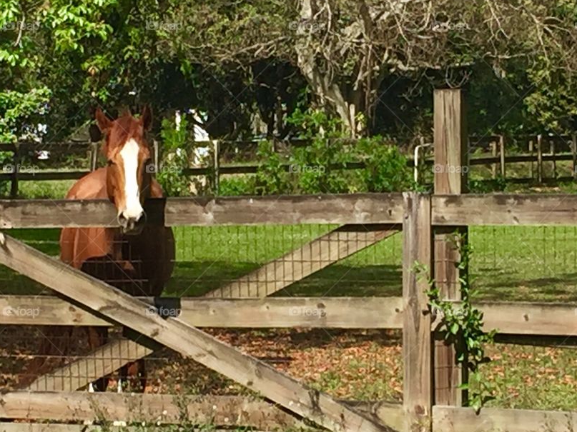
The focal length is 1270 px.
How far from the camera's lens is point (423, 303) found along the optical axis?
24.8 ft

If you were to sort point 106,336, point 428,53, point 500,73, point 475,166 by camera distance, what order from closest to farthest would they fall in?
point 106,336 < point 428,53 < point 475,166 < point 500,73

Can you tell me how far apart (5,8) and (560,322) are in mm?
9911

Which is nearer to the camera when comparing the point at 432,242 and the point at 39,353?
the point at 432,242

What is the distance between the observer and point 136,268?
10.2 metres

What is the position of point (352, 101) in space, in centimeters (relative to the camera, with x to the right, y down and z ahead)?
(217, -387, 4298)

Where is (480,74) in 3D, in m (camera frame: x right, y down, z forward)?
(8.82, -6.49, 58.26)

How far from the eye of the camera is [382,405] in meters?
7.69

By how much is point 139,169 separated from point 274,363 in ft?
14.5

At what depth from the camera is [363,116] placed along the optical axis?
40109 mm

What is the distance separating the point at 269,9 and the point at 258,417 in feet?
118

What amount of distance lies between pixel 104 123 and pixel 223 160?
123ft

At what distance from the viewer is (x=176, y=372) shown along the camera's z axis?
11.6 metres

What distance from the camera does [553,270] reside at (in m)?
20.7

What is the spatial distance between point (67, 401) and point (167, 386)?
204 cm

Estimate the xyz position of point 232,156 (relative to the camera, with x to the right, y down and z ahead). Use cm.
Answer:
(-216, -230, 4875)

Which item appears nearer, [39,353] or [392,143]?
[39,353]

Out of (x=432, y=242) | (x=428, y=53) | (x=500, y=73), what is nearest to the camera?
(x=432, y=242)

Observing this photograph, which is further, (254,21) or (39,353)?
(254,21)

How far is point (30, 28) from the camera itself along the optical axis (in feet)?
61.3

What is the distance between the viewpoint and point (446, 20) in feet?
124

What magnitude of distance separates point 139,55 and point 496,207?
13710mm

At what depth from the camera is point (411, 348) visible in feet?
24.9
